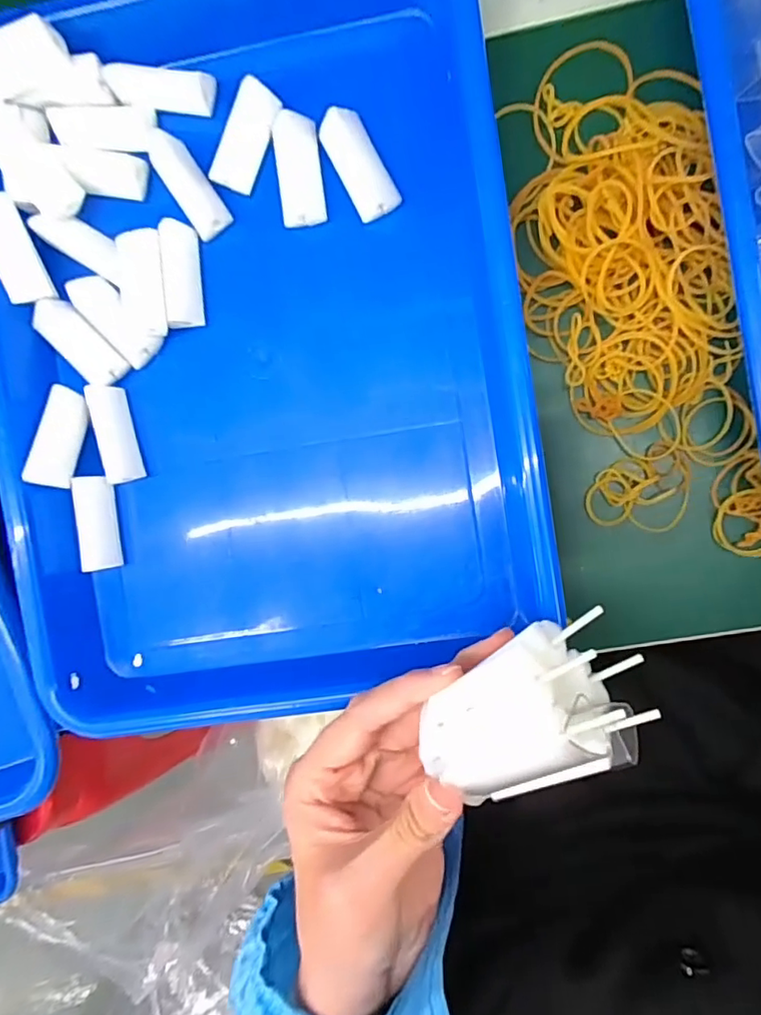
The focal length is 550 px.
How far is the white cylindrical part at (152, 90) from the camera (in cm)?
25.9
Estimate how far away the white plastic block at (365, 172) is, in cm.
25.2
